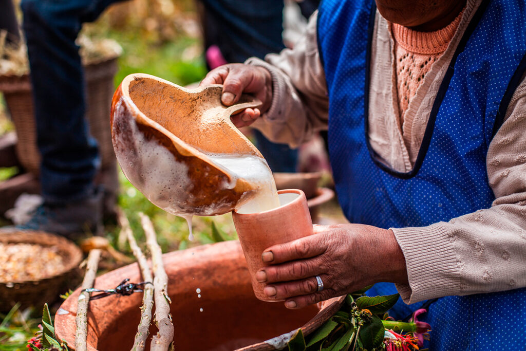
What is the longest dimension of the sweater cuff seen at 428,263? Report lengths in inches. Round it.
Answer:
4 inches
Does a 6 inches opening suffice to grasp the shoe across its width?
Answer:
Yes
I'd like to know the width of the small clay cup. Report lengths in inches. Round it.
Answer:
3 inches
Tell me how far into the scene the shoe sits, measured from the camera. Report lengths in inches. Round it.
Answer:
75 inches
